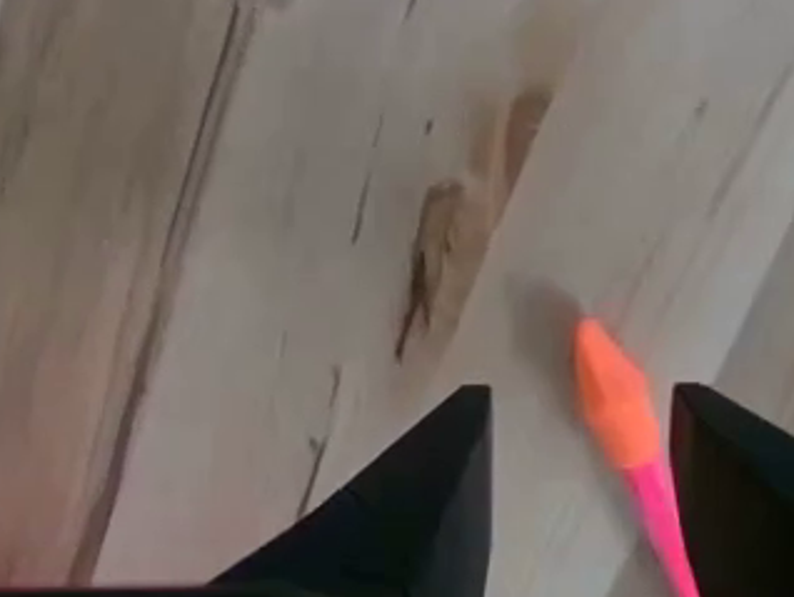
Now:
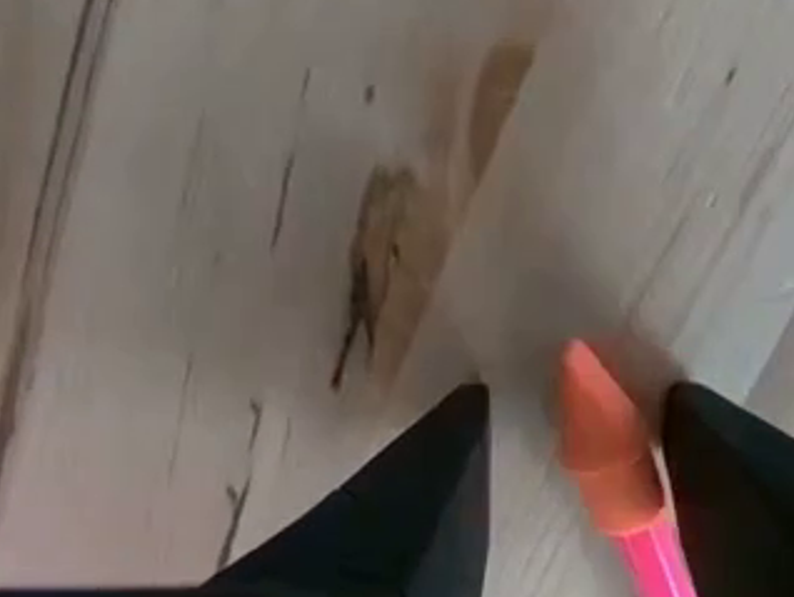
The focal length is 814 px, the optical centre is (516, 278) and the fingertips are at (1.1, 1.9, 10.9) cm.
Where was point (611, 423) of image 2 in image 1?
[617, 377]
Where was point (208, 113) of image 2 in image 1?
[305, 144]
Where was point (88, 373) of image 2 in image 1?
[205, 346]
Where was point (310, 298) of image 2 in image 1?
[380, 286]
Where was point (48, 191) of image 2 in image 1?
[183, 202]
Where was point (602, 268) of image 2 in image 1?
[607, 258]
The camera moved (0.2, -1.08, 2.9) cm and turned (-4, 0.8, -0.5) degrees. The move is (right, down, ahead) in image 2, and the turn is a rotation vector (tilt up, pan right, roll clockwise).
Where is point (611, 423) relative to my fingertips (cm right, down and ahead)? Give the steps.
Match in image 1: (617, 377)
Lens distortion: small
With the camera's turn undone = (617, 377) rotated by (4, -0.8, 0.5) degrees = (604, 320)
Shift in y = 320 - 423 = -103 px
Pixels from centre = 320 - 278 = 42 px
Depth = (focal length * move down - pixels from centre * move ahead) / shift = (814 * (-1.08) - 42 * 2.9) / (-103) = (-879.12 - 121.8) / (-103) = -1000.92 / (-103) = 9.7 cm
Right of the camera = (x - centre x) * depth / focal length = (611 - 516) * 9.7 / 814 = 1.1 cm
Down from the camera = (y - centre y) * depth / focal length = (423 - 278) * 9.7 / 814 = 1.7 cm
Offset = (right, down, depth) - fingertips = (1.1, 1.7, 9.7) - (1.1, 1.9, 10.9) = (0.0, -0.2, -1.2) cm
Would closing now pinch that exact spot? yes
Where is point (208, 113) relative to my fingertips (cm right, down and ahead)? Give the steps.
Match in image 1: (305, 144)
Lens distortion: small
With the camera's turn undone = (305, 144) rotated by (4, -0.8, 0.5) degrees = (291, 82)
Shift in x = 291 - 208 = 83 px
Pixels from centre = 291 - 516 = -225 px
Depth = (focal length * move right - pixels from centre * move ahead) / shift = (814 * 0.2 - (-225) * 2.9) / 83 = (162.8 - (-652.5)) / 83 = 815.3 / 83 = 9.8 cm
Right of the camera = (x - centre x) * depth / focal length = (208 - 516) * 9.8 / 814 = -3.7 cm
Down from the camera = (y - centre y) * depth / focal length = (113 - 278) * 9.8 / 814 = -2.0 cm
Offset = (right, down, depth) - fingertips = (-3.7, -2.0, 9.8) - (1.1, 1.9, 10.9) = (-4.8, -3.9, -1.1) cm
Would closing now pinch that exact spot? no
